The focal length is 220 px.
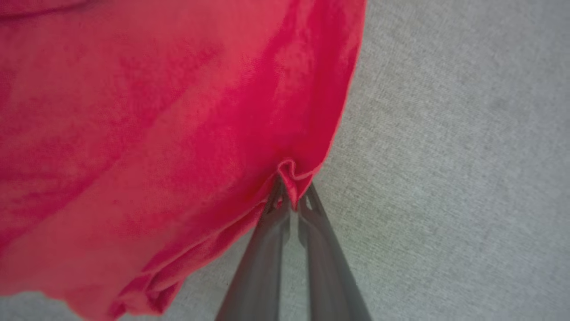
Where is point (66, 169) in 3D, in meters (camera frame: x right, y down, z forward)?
(-0.087, 0.004, 0.084)

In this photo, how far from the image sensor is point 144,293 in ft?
0.290

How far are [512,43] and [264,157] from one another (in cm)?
14.4

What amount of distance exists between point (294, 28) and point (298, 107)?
0.034m

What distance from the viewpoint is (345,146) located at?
0.337 feet

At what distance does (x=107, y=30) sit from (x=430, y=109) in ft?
0.474

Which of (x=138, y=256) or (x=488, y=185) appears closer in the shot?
(x=138, y=256)

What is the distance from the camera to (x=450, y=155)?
108 millimetres

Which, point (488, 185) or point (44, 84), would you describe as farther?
point (488, 185)

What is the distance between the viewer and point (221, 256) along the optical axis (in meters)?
0.100

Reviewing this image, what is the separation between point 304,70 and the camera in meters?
0.096

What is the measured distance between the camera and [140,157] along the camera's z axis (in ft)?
0.287

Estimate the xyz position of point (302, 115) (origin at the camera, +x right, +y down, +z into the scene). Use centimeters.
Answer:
(0.7, -1.9, 9.6)

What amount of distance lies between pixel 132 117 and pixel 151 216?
4.1 cm

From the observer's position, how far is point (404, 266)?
0.110m

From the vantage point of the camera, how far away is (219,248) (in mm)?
93

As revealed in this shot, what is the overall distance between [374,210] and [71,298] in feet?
0.450

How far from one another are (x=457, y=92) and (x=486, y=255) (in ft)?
0.288

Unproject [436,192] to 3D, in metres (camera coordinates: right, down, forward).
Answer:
(0.074, 0.017, 0.109)

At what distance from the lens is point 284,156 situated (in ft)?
0.311
